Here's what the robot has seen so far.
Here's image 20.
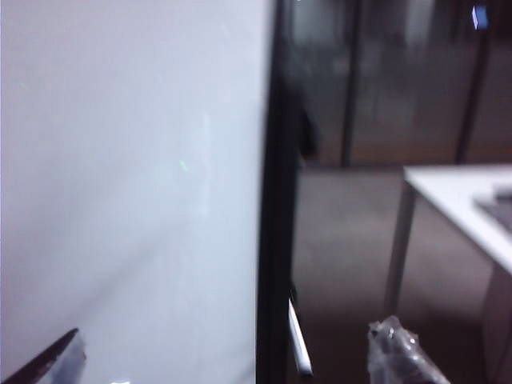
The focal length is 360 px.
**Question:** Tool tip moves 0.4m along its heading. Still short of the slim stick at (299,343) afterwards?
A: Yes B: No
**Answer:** B

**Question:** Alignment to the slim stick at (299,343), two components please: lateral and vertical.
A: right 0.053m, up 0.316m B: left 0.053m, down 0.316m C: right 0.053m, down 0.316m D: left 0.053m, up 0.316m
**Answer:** C

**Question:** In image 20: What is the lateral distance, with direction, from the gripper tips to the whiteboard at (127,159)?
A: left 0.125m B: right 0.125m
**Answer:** A

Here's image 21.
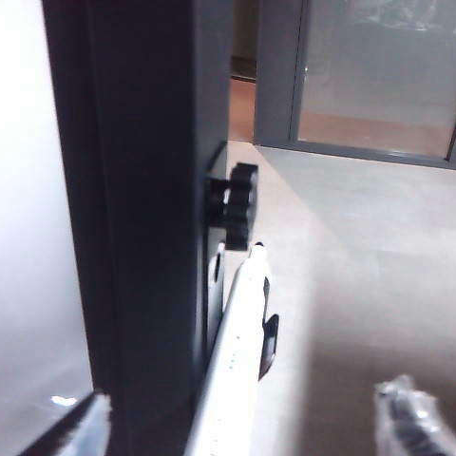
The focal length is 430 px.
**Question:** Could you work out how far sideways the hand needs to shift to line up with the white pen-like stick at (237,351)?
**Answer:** left 0.006m

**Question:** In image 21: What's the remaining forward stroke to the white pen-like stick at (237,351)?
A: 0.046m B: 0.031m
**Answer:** B

